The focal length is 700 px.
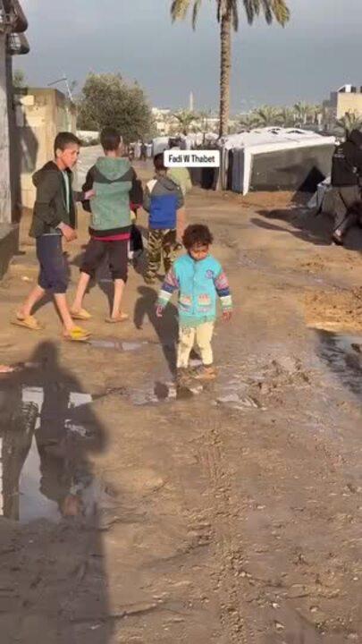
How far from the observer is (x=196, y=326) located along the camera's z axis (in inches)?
207

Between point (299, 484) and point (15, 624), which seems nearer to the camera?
point (15, 624)

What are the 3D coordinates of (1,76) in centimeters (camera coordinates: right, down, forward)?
(-243, -331, 952)

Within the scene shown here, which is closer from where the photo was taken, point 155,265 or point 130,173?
point 130,173

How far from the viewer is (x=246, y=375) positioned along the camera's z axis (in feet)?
18.4

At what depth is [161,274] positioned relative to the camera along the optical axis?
9445mm

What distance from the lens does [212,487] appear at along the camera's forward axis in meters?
3.75

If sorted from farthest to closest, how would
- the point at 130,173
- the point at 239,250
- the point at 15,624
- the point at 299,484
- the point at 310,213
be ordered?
the point at 310,213 > the point at 239,250 > the point at 130,173 > the point at 299,484 > the point at 15,624

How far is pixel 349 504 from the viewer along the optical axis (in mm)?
3609

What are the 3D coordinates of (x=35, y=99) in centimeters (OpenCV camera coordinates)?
(-311, -474, 1505)

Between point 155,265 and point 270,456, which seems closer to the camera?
point 270,456

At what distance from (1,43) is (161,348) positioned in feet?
19.6

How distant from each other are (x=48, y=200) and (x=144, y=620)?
3966mm

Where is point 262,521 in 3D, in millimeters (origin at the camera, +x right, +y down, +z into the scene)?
(395, 969, 3420)

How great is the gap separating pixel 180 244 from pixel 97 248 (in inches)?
97.1

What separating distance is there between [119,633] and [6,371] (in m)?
3.12

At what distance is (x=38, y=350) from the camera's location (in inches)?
234

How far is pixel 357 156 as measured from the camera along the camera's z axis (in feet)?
39.7

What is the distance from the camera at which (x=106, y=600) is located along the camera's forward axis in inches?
109

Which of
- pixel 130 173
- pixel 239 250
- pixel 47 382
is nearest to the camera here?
pixel 47 382

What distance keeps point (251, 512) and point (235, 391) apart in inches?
69.9

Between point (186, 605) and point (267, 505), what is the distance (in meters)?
0.94

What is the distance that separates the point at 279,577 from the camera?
2.97 metres
